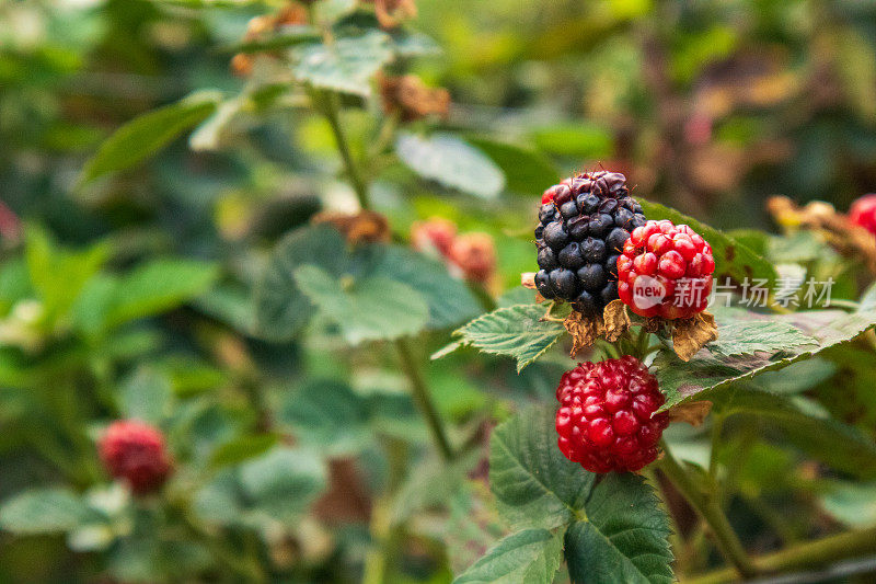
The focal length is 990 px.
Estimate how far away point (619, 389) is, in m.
0.172
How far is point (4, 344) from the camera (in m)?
0.335
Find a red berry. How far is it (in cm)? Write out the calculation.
Location: (610, 415)
Edge pixels: (606, 361), (614, 469)
Apparent size = √((614 - 606)² + (469 - 361)²) = 108 px
Actual size ≈ 1.9 cm
Distance = focal length · actual size / apparent size = 990 · 1.9 / 108 = 17.4 cm
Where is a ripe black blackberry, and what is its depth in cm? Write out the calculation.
Location: (585, 239)
Edge pixels: (573, 307), (601, 171)
Apparent size = √((601 - 573)² + (307 - 171)²) = 139 px
Actual size ≈ 2.4 cm
Distance = focal length · actual size / apparent size = 990 · 2.4 / 139 = 17.1 cm
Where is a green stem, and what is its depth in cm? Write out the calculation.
Location: (709, 514)
Edge pixels: (661, 443), (752, 575)
Apparent size = √((752 - 661)² + (575 - 443)²) = 160 px
Actual size ≈ 3.3 cm
Distance = focal length · actual size / apparent size = 990 · 3.3 / 160 = 20.4 cm
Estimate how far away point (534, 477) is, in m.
0.190
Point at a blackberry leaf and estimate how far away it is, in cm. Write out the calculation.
Location: (513, 333)
Edge pixels: (453, 333), (565, 332)
Apparent size = √((565 - 453)² + (333 - 332)²) = 112 px
Actual size ≈ 2.0 cm
Distance = focal length · actual size / apparent size = 990 · 2.0 / 112 = 17.7 cm
